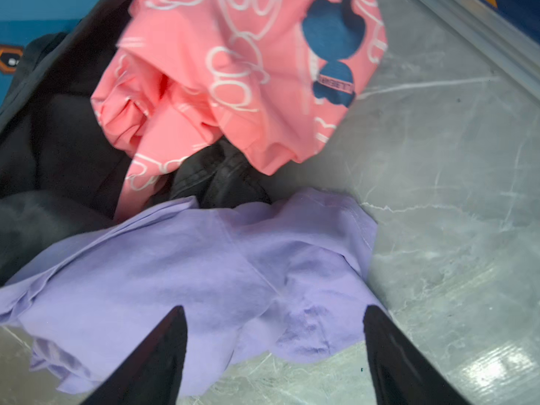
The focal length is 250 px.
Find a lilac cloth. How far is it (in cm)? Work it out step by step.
Location: (262, 269)
Edges: (158, 205), (210, 385)
Apparent size = sqrt((210 - 158)^2 + (385 - 205)^2) = 187 px
Actual size ≈ 13.8 cm
Distance from the camera = focal length * actual size / apparent size = 250 * 13.8 / 187 = 18.4 cm
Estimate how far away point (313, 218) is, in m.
0.21
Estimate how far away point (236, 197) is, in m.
0.21
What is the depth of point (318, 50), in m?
0.17
